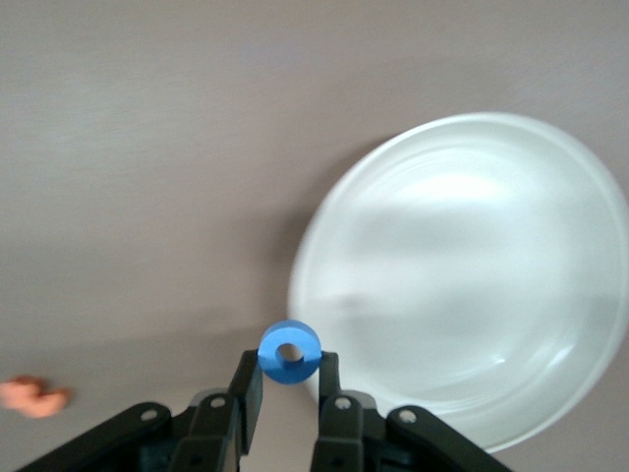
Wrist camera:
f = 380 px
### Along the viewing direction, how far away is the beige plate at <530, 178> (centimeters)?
21.9 centimetres

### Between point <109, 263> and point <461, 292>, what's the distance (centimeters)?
20.6 centimetres

